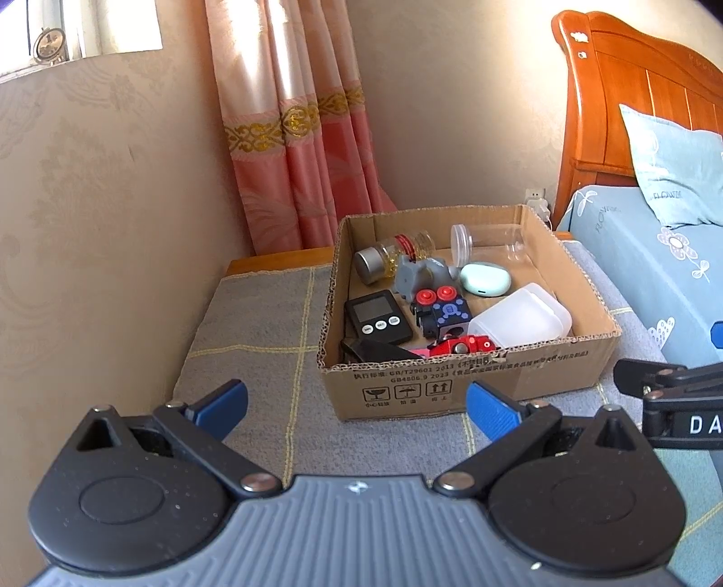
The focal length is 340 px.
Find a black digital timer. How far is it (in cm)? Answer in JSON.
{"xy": [378, 317], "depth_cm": 34.0}
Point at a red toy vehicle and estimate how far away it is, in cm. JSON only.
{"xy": [466, 346], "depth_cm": 24.3}
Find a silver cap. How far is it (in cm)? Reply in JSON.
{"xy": [369, 266], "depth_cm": 37.2}
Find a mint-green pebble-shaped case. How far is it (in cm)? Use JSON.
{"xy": [485, 280], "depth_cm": 35.2}
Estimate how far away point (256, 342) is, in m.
0.366
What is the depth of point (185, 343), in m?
0.379
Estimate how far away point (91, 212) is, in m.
0.229
